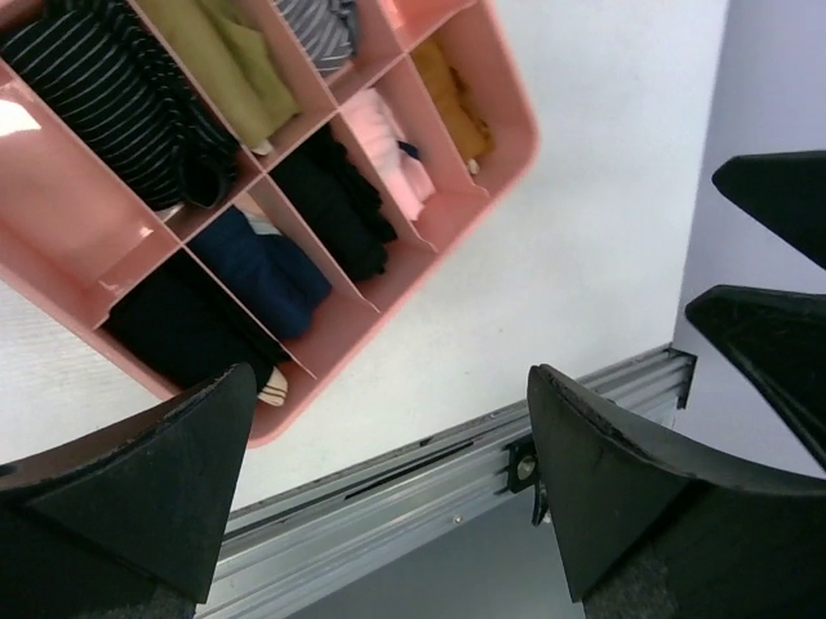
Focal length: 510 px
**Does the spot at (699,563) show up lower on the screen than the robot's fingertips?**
Yep.

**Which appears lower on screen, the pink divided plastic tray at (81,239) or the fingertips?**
In the camera image, the fingertips appear lower than the pink divided plastic tray at (81,239).

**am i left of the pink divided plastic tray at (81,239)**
Nope

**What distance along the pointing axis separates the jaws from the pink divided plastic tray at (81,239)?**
Close to 13.1 cm.

